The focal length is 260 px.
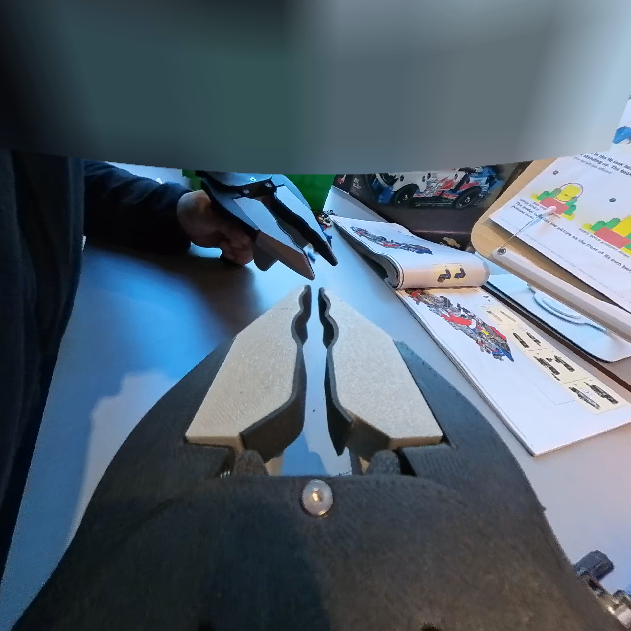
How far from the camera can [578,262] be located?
36.9 cm

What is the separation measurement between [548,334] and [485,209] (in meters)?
0.26

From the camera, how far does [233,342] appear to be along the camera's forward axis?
9.5cm

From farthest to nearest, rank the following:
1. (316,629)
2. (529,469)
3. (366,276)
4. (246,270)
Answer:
1. (366,276)
2. (246,270)
3. (529,469)
4. (316,629)

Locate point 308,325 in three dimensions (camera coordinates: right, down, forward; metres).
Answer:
(-0.008, 0.011, 0.292)

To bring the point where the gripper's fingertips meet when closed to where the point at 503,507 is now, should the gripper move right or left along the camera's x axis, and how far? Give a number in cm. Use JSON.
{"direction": "right", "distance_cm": 3.7}

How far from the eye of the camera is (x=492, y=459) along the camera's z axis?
6.0 cm

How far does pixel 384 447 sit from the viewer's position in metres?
0.06

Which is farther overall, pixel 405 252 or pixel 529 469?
pixel 405 252

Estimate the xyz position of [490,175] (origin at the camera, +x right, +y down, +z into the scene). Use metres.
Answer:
(0.328, -0.262, 0.496)

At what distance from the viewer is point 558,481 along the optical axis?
216mm

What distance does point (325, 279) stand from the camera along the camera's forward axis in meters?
0.38

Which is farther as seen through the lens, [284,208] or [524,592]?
[284,208]

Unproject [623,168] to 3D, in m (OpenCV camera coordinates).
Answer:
(0.426, -0.203, 0.366)

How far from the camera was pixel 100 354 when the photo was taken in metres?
0.21

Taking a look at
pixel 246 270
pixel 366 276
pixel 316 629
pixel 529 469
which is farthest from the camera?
pixel 366 276

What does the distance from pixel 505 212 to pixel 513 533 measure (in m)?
0.53

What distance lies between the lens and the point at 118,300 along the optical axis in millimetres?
256

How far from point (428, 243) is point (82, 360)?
1.770ft

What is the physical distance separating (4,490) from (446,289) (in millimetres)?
492

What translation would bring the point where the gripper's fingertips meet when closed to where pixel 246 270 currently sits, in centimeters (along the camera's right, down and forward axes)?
(-9.0, -4.5, 19.5)

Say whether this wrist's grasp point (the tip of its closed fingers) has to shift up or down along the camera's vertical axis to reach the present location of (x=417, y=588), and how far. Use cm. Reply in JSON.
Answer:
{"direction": "down", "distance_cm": 5.5}

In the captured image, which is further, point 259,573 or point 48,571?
point 48,571

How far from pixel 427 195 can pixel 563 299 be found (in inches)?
13.71

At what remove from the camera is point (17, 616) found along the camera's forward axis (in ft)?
0.36

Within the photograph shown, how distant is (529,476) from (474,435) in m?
0.22

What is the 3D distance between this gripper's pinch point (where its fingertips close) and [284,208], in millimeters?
153
